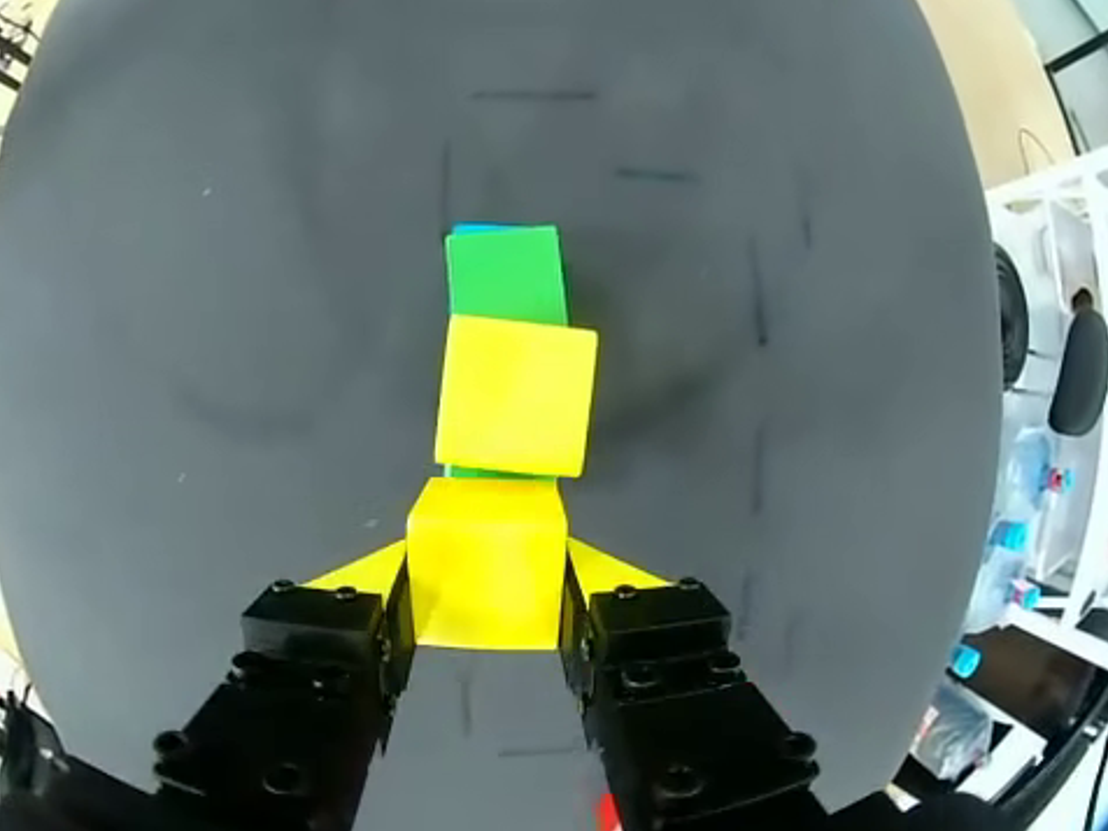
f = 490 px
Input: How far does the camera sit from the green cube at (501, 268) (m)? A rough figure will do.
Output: 0.13 metres from the camera.
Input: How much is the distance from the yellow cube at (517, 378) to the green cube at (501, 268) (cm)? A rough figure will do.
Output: Close to 4 centimetres.
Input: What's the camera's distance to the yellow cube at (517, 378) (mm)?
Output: I'd estimate 97 millimetres.
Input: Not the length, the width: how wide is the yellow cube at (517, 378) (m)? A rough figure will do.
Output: I'd put it at 0.03 metres.
